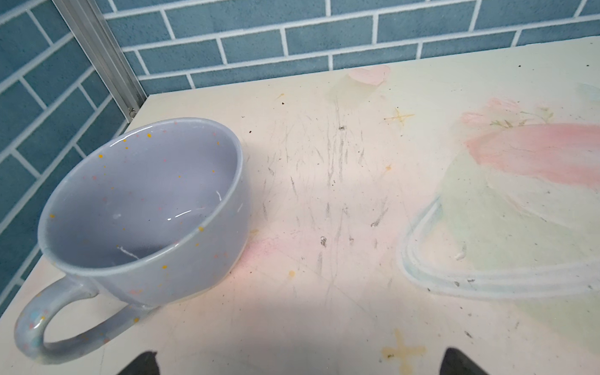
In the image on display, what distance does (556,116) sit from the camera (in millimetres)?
264

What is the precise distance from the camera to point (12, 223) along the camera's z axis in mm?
276

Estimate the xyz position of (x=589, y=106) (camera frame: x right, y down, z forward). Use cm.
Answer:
(27.3, -7.2, 26.6)

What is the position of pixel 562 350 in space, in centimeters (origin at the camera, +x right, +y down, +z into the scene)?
(14.0, 8.1, 15.1)

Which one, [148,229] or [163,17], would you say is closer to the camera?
[148,229]

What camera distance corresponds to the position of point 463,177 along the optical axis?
233 mm

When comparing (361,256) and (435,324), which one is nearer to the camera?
(435,324)

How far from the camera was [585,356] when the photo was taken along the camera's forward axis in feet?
0.487

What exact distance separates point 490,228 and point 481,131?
105 millimetres

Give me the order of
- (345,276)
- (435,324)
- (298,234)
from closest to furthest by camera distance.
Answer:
1. (435,324)
2. (345,276)
3. (298,234)

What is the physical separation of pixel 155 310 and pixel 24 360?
3.52 inches

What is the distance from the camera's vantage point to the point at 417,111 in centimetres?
29.7

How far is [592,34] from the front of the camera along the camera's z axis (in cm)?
37.6

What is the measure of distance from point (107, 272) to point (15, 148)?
0.841ft

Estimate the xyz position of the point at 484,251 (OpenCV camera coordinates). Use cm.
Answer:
(12.4, 4.0, 19.2)

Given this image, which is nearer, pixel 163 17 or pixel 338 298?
pixel 338 298

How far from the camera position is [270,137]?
30.8cm

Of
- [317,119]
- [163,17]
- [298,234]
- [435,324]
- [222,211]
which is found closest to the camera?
[222,211]

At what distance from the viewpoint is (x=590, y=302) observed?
0.538ft

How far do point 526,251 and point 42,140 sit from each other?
45.6 cm

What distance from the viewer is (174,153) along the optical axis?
20.7cm

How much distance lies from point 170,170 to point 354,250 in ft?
0.484

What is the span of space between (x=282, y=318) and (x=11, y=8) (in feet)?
1.276
